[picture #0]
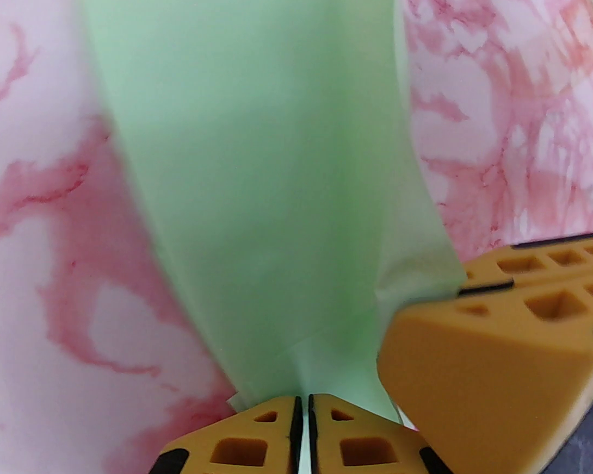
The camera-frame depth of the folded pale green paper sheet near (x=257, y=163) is 8.0 centimeters.
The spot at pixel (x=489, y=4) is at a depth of 12.9 centimeters.
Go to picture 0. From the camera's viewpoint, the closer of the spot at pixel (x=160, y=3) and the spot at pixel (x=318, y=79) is the spot at pixel (x=160, y=3).
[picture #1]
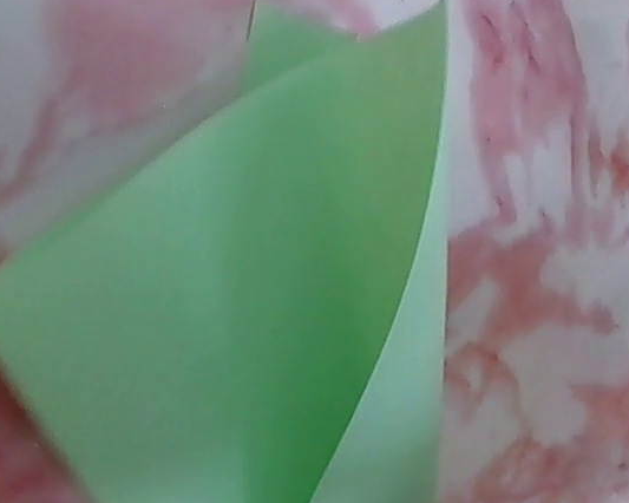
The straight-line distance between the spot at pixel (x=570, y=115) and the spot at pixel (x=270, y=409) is 12.1 centimeters.
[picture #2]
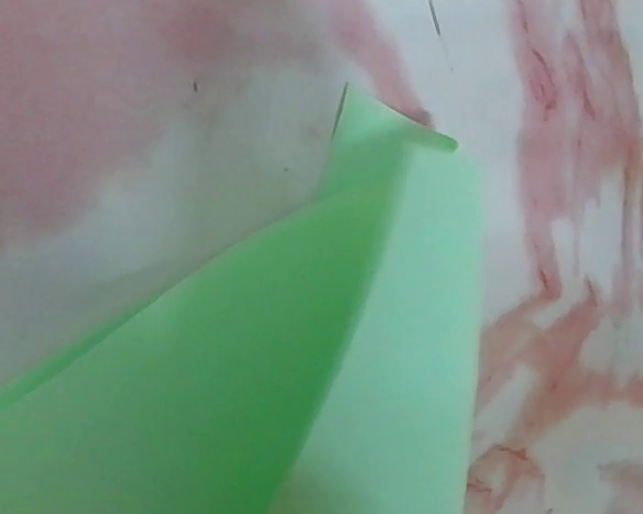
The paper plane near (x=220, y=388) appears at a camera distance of 8.3 centimeters.
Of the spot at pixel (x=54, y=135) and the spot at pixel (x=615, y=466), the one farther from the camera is the spot at pixel (x=615, y=466).
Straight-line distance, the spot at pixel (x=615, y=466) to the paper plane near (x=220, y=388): 12.9 centimeters.
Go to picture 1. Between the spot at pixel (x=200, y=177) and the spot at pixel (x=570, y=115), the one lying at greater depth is the spot at pixel (x=570, y=115).
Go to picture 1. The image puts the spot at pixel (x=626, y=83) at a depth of 22.2 centimeters.
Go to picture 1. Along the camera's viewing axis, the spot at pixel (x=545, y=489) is 19.6 centimeters out.
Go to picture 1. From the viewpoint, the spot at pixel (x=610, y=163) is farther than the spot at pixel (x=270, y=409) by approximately 9.6 centimeters.
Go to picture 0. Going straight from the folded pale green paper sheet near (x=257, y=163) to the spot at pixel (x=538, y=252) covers 6.7 centimeters.
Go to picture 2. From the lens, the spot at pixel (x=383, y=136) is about 10.0 centimeters away.
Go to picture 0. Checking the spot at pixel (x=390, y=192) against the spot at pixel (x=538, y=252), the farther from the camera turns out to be the spot at pixel (x=390, y=192).
